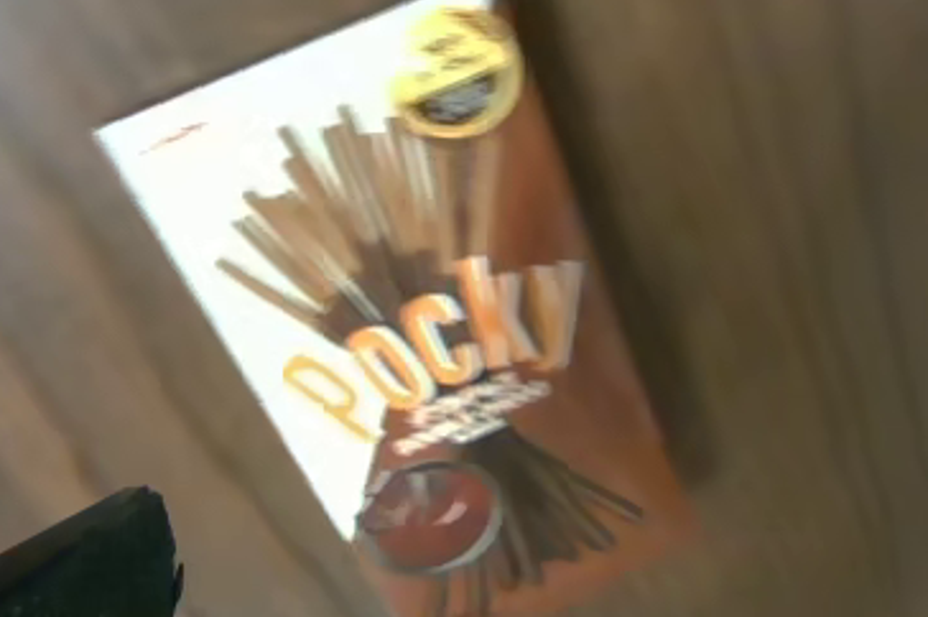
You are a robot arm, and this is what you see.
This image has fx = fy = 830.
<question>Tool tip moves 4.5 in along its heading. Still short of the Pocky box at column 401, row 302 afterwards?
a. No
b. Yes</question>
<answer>a</answer>
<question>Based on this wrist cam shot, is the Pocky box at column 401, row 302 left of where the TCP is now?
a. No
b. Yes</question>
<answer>b</answer>
